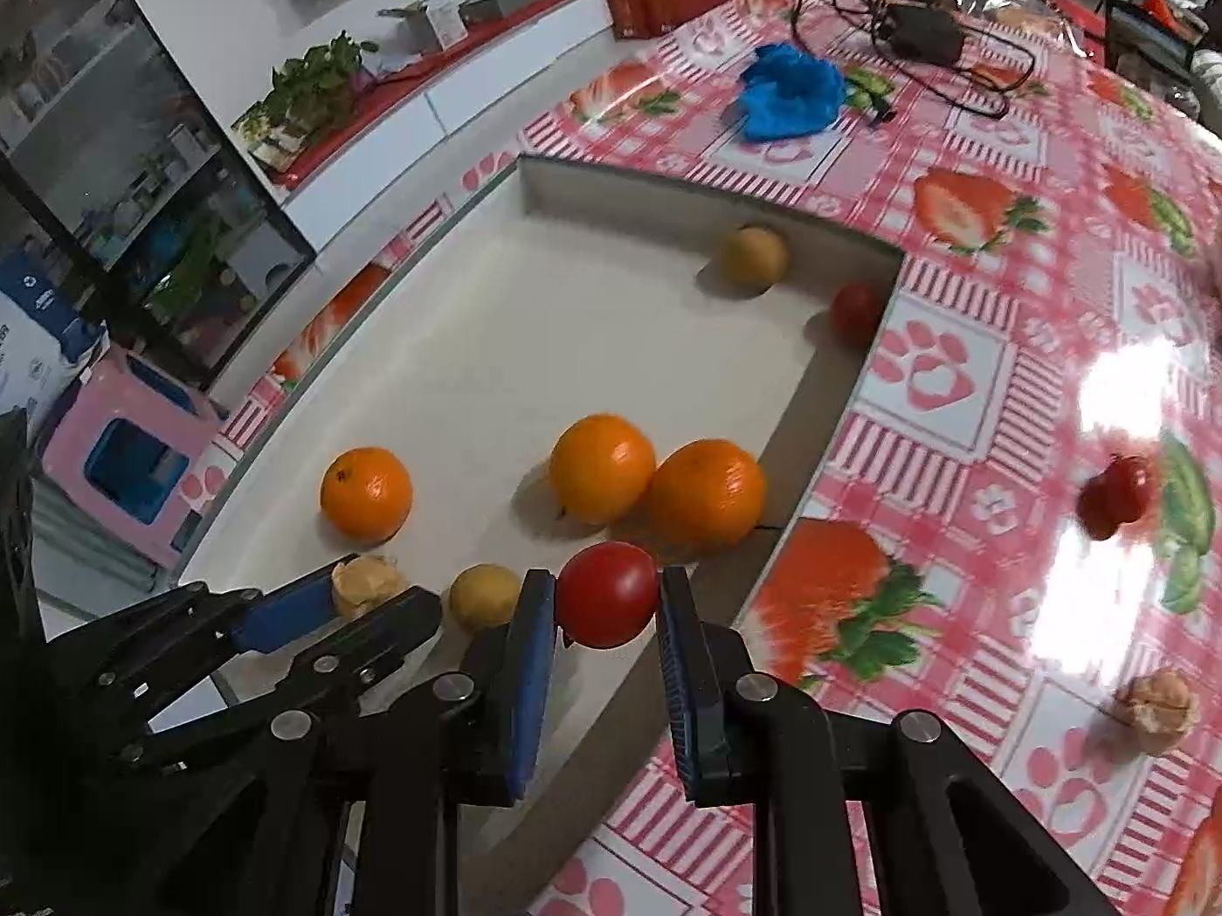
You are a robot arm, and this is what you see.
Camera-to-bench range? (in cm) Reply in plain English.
It's 128.5 cm away.
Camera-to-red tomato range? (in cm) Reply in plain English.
It's 11.2 cm away.
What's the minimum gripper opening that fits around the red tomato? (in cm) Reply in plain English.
It measures about 2.2 cm.
